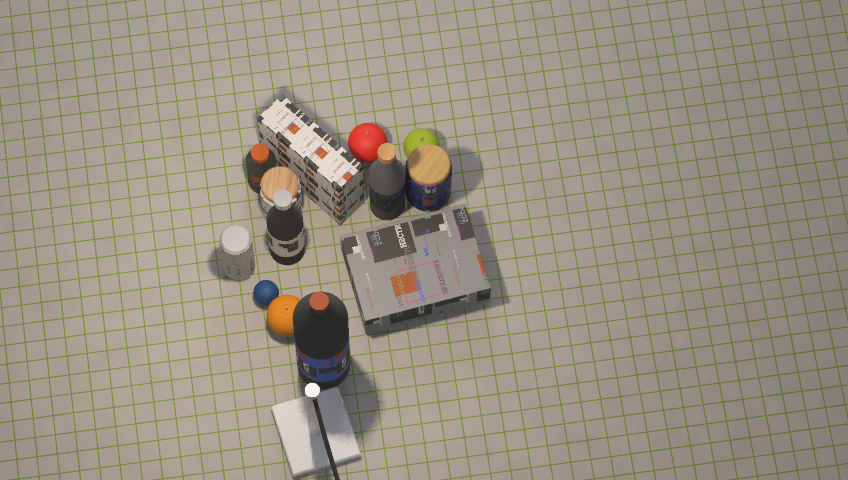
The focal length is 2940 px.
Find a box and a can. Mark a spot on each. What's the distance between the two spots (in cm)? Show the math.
Box: at (415, 268), depth: about 484.8 cm
Can: at (237, 252), depth: about 478.3 cm
Offset in the image plane: about 29.1 cm
Depth offset = 484.8 - 478.3 = 6.5 cm
Straight-line distance = sqrt(offset in the image plane^2 + depth offset^2) = sqrt(29.1^2 + 6.5^2) = 29.8 cm
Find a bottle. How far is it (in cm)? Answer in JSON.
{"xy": [258, 165], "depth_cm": 486.7}
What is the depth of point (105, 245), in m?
4.93
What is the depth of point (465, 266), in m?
4.85
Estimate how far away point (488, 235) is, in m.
4.94
